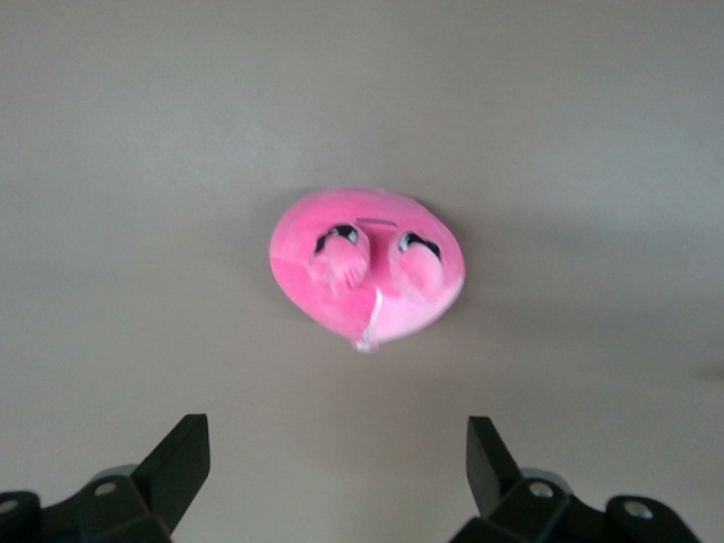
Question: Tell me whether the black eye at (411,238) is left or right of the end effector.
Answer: right

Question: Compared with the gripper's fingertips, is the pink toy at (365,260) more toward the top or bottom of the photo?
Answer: top

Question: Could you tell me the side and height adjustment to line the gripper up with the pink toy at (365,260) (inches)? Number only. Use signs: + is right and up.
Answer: (0.4, 2.3)

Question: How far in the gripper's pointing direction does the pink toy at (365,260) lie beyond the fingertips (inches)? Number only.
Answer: 6.8

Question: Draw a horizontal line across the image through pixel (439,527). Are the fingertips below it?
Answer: no

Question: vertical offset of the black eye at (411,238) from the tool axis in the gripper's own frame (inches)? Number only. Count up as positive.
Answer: 3.0

